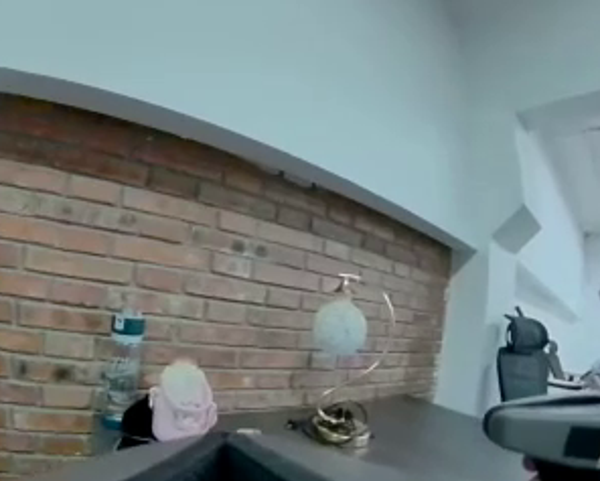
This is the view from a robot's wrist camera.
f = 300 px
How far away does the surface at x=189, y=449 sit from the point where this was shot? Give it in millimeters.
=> 77
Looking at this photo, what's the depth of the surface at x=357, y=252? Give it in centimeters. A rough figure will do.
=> 107
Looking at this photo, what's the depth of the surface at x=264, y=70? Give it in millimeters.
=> 736
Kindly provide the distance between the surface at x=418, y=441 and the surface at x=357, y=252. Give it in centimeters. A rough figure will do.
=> 61
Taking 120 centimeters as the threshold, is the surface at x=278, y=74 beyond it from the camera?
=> No
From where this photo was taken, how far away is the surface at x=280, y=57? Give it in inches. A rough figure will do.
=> 31
